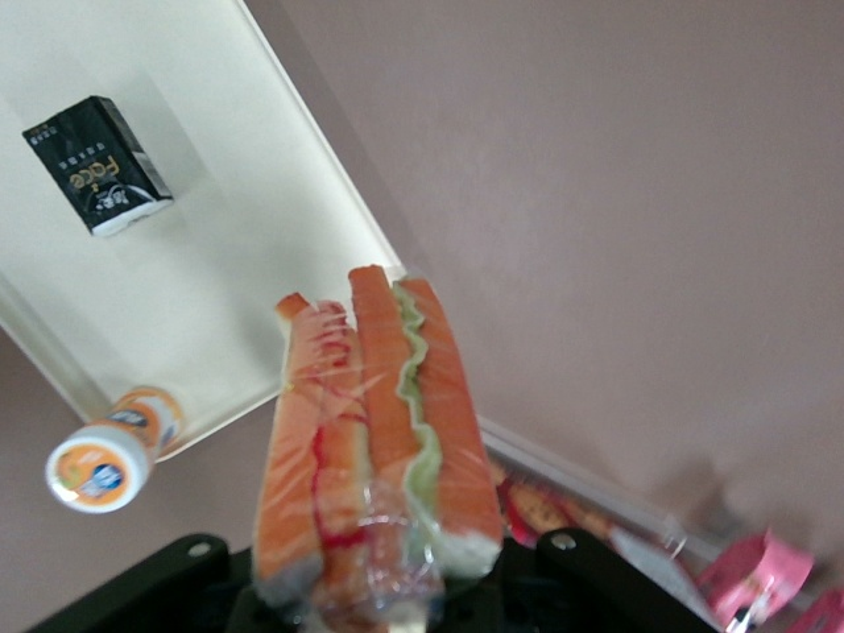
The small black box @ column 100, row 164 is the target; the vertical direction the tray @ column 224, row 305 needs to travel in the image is up.
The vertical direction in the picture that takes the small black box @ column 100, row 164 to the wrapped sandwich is down.
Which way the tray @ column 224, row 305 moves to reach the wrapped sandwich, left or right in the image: right.
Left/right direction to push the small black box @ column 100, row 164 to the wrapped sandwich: right.
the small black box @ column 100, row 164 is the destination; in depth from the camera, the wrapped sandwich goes farther
